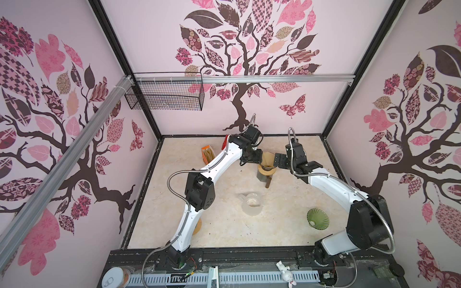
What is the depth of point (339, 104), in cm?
106.5
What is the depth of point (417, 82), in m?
0.647
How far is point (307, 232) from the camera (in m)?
0.830
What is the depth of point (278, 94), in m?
1.056
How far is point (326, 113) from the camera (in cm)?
118.0
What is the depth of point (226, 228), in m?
0.837
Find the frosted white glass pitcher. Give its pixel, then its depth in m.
(252, 204), 0.916 m
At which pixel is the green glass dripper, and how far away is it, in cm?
(317, 219), 84.4 cm
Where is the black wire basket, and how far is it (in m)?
(160, 91), 0.965 m
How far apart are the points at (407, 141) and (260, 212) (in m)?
0.679
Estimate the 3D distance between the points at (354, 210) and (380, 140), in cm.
56.0
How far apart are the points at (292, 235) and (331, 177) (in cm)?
40.8
